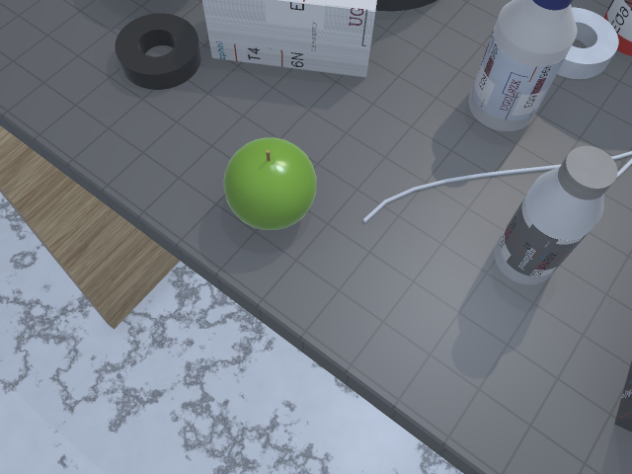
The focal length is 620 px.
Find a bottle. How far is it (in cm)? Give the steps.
Position in the image: (555, 215)
Opposite edges: (529, 191), (584, 237)
Apparent size = √((584 − 529)² + (237 − 191)²) = 72 px
Physical size ≈ 4.5 cm
Distance from the camera = focal length × physical size ÷ apparent size = 620 × 4.5 ÷ 72 = 38.8 cm
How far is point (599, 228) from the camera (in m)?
0.485
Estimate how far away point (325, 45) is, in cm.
52.3
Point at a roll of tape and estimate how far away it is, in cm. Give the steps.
Position in the image: (156, 36)
Opposite edges: (119, 59), (198, 43)
Apparent size = √((198 − 119)² + (59 − 43)²) = 81 px
Physical size ≈ 6.9 cm
Distance from the camera = focal length × physical size ÷ apparent size = 620 × 6.9 ÷ 81 = 52.8 cm
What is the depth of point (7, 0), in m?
0.583
